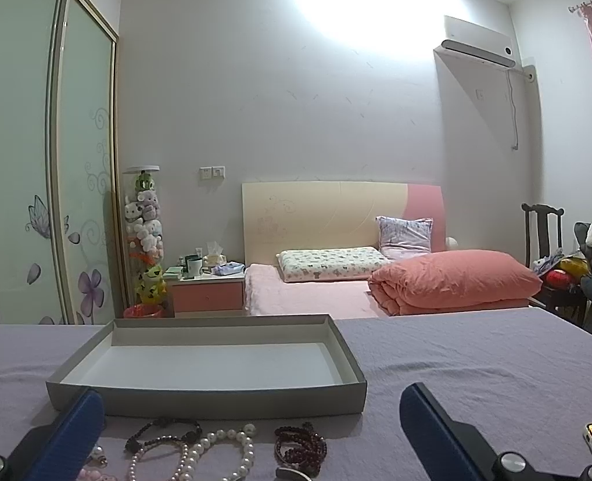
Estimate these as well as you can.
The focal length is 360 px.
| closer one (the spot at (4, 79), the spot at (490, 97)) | the spot at (4, 79) |
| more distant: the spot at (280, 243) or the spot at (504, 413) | the spot at (280, 243) |
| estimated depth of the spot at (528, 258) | 7.4 feet |
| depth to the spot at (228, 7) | 7.3 feet |
